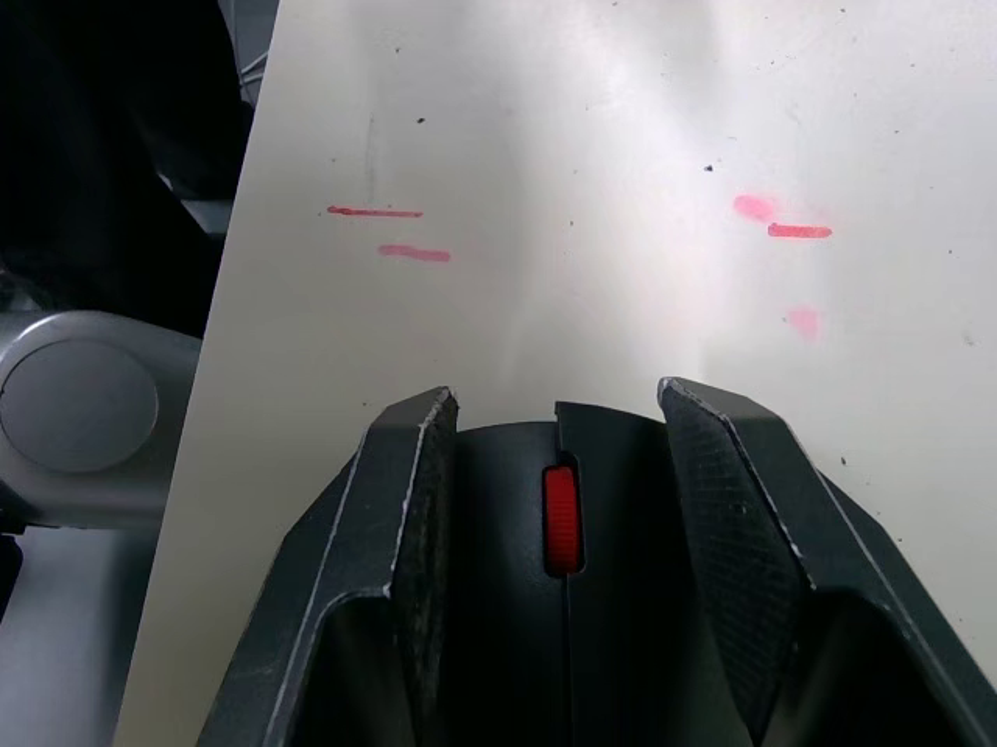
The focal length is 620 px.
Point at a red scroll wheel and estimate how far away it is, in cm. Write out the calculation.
Pixel: (561, 519)
Endpoints: (560, 464), (563, 576)
Apparent size = √((563 - 560)² + (576 - 464)²) = 112 px
True size ≈ 1.6 cm
Depth = focal length · true size / apparent size = 620 · 1.6 / 112 = 8.9 cm
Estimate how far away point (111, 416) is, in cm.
26.3
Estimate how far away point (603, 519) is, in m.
0.086
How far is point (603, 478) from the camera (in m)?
0.089
